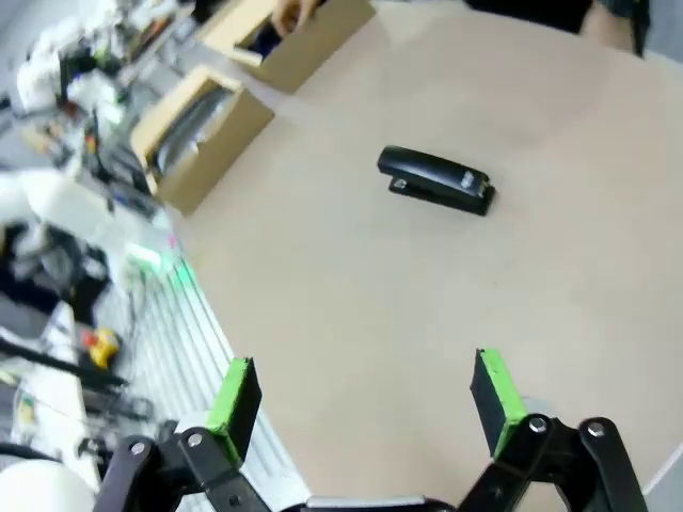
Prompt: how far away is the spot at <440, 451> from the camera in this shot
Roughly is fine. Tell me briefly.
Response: Somewhere near 292 millimeters.

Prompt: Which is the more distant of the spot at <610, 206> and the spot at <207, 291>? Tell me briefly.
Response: The spot at <207, 291>, I'd say.

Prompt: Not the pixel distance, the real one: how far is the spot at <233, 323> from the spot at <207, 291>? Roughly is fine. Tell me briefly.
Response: Somewhere around 86 millimeters.

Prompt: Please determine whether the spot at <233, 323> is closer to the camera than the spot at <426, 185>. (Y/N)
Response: N

